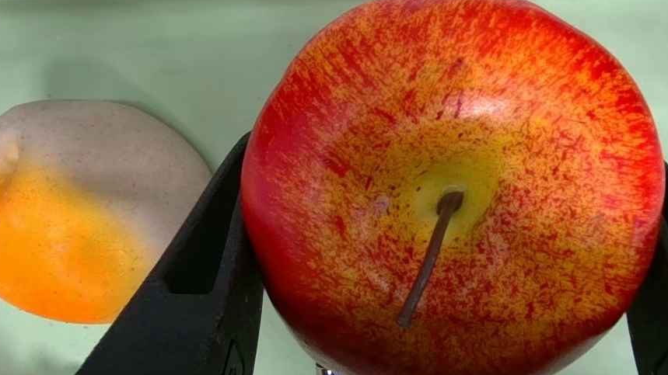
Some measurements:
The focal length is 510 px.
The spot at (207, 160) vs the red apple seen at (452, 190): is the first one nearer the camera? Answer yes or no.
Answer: no
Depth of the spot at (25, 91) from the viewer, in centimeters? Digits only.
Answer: 17.8
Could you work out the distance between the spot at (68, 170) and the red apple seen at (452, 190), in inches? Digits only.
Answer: 3.9
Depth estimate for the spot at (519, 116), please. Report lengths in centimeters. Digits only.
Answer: 6.8
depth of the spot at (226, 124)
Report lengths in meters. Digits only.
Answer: 0.159
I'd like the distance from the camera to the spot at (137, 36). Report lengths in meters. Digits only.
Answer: 0.162
